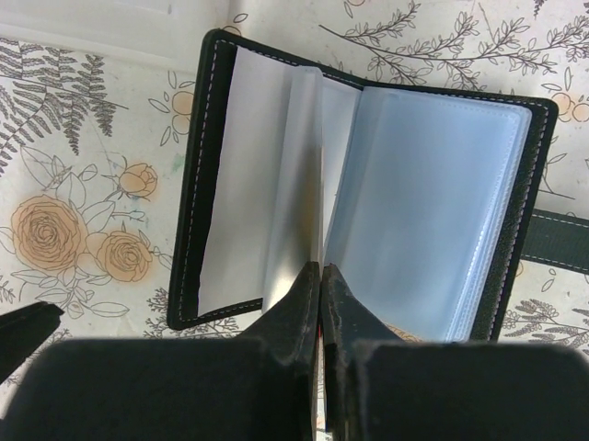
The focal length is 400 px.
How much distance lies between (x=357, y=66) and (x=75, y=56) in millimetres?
131

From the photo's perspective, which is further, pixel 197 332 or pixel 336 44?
pixel 197 332

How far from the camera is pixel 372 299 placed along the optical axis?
164mm

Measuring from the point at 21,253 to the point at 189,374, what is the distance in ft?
0.736

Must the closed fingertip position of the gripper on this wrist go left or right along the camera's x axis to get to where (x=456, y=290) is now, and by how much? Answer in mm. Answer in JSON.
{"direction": "right", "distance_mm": 51}

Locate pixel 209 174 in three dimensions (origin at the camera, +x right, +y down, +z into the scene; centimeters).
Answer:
(-2.7, -1.5, 13.0)

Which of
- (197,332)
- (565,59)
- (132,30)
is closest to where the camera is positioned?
(565,59)

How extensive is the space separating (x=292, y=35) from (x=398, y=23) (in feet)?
0.154

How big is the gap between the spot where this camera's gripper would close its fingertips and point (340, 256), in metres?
0.023

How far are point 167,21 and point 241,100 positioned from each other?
3.43 inches

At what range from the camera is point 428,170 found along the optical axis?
0.487 feet

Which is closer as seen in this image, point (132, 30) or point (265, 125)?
point (265, 125)

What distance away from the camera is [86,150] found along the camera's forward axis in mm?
200

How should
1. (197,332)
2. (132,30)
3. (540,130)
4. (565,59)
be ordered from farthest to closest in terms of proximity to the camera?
1. (197,332)
2. (132,30)
3. (565,59)
4. (540,130)

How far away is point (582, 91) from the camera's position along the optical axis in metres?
0.165

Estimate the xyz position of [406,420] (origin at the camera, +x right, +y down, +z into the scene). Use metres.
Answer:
(0.008, 0.015, 0.029)

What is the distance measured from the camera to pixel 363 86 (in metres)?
0.167

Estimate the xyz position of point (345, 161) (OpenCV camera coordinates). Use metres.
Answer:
(0.021, -0.025, 0.165)

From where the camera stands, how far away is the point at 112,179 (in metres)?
0.201

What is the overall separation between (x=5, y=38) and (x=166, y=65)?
0.078 meters

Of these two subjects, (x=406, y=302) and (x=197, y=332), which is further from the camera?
(x=197, y=332)

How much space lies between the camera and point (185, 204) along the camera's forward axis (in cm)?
12.9

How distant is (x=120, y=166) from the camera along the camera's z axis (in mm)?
199

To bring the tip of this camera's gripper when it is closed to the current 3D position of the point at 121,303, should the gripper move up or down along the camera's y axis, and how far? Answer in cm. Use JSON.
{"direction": "down", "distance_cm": 2.3}

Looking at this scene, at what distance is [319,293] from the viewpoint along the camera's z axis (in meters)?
0.110

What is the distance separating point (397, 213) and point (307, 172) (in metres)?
0.040

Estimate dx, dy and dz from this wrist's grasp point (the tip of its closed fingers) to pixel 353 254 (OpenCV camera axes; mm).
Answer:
(15, -6, 17)
